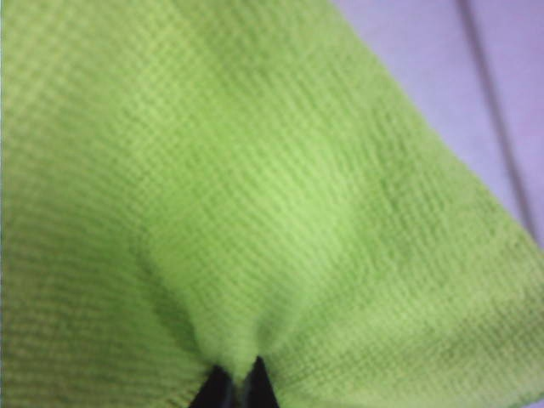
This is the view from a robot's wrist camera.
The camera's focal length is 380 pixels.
(1) Estimate depth: the rag near x=254, y=195. Give it in mm. Answer in a sentence.
Solution: I'd estimate 87 millimeters.
(2) Tell me how far it is between the rag near x=254, y=195 and point x=368, y=181. Give it in mm. Tell me briefly.
Solution: Roughly 28 millimeters.
(3) Which is closer: point x=512, y=282, point x=24, y=207? Answer in a sentence.
Solution: Point x=24, y=207 is nearer.
(4) Estimate the true distance between point x=432, y=66 and point x=65, y=224. Give it in mm. Answer in a sentence.
Solution: It's about 86 millimeters.
(5) Looking at this photo, what's the depth of point x=432, y=66? Give it in mm. Tell me briefly.
Solution: Roughly 87 millimeters.
(6) How far from the camera would you say point x=65, y=224 is? Give it in mm. Tell me briefly.
Solution: Depth: 80 millimeters.
